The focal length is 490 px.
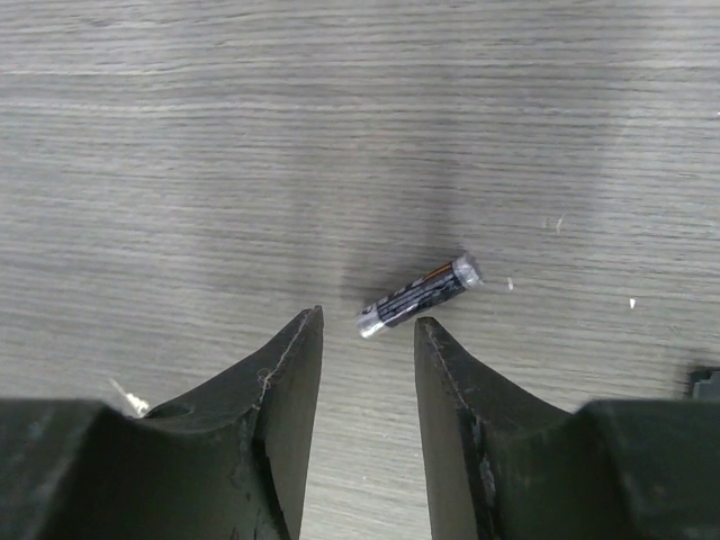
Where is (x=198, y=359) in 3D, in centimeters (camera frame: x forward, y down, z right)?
(19.3, 3.5, -6.3)

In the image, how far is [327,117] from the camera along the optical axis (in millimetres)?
142

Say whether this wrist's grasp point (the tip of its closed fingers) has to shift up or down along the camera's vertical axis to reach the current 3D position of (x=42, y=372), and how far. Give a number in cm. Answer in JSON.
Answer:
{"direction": "down", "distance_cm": 2.9}

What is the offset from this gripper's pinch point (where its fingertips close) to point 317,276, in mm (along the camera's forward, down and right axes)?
(14, -15, -16)

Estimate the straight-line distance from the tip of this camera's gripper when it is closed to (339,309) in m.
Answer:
0.020

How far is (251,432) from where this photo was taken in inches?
2.61

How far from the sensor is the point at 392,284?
15.7 centimetres

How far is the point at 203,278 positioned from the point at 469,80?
0.112m

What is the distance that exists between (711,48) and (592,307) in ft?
0.236

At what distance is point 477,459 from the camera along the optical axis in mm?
56

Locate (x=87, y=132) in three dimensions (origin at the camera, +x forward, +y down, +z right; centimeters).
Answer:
(16.6, -4.6, -9.2)

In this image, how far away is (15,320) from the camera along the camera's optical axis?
21.4cm

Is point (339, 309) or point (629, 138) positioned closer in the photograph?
point (629, 138)

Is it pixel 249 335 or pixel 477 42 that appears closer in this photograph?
pixel 477 42

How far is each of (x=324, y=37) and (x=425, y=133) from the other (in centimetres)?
3.8

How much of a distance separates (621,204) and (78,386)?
8.97 inches

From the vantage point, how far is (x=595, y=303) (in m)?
0.141

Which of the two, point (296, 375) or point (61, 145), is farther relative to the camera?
point (61, 145)

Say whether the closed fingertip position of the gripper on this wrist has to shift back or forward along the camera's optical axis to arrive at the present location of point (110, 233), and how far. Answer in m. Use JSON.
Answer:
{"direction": "forward", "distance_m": 0.031}

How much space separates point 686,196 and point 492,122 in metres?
0.054

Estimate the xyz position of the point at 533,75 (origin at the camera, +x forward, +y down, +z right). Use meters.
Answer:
(0.123, -0.050, 0.045)

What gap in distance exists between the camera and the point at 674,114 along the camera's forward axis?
0.117 m

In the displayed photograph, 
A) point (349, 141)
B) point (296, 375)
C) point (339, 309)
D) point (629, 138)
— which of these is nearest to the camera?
point (296, 375)

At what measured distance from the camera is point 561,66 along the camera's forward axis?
0.394 ft

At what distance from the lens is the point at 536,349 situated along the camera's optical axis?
0.499 feet

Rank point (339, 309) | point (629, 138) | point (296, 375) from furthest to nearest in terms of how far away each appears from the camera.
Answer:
point (339, 309) > point (629, 138) > point (296, 375)
